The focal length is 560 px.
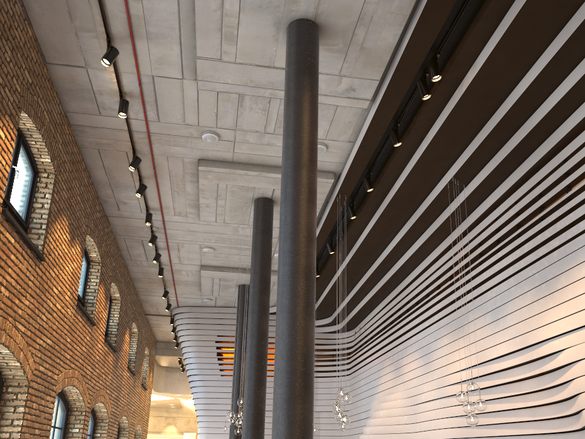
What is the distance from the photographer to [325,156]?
9.38 meters

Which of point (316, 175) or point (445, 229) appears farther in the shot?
point (445, 229)

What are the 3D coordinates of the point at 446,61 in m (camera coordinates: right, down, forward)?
(1.90, -1.93, 7.17)

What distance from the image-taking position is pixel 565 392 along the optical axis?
667 centimetres

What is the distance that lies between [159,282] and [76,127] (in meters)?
7.72

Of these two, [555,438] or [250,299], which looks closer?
[555,438]

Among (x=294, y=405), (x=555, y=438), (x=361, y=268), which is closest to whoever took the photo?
(x=294, y=405)

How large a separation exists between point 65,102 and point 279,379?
5530 millimetres

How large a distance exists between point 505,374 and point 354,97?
4514 millimetres

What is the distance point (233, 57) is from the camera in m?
7.08

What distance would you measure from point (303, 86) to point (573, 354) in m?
4.32

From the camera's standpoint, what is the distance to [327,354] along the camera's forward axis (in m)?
17.4

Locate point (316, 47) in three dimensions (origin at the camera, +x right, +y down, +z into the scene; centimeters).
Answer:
(26, -188, 643)

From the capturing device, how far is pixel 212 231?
12332mm

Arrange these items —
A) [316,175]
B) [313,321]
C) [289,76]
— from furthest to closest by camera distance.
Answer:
[289,76] → [316,175] → [313,321]

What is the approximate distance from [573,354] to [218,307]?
13.0m

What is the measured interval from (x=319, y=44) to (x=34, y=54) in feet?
11.4

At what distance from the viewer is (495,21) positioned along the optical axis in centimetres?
639

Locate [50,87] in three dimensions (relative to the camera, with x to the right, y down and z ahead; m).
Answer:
(-3.25, -1.75, 7.70)

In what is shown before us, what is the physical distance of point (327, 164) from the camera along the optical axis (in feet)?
31.5

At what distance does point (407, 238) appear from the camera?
10983 mm

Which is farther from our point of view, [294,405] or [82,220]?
[82,220]

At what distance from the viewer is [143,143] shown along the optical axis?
916 cm
